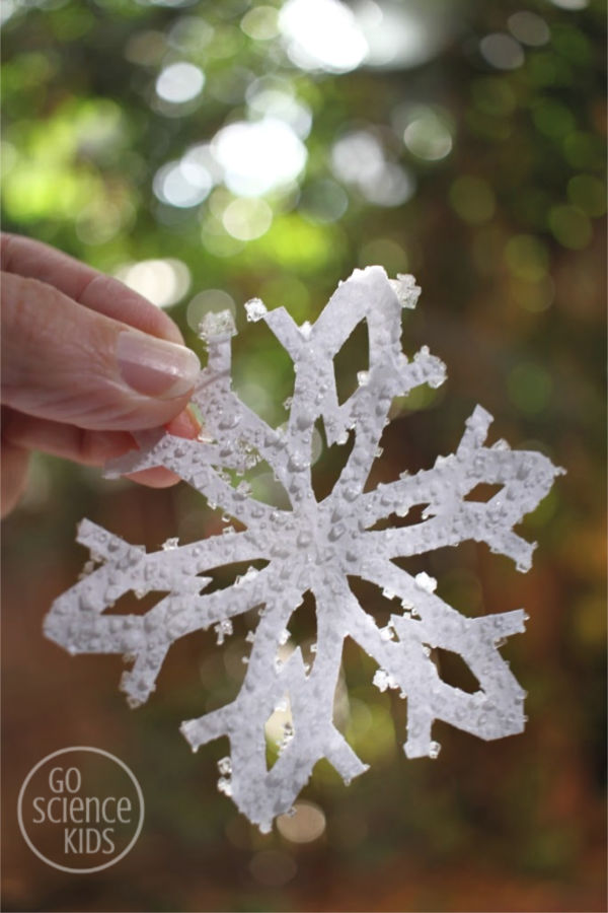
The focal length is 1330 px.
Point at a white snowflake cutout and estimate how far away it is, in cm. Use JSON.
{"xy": [316, 555], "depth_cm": 21.9}
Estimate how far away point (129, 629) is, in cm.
21.1
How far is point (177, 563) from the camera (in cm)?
21.4
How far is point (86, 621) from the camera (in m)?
0.209
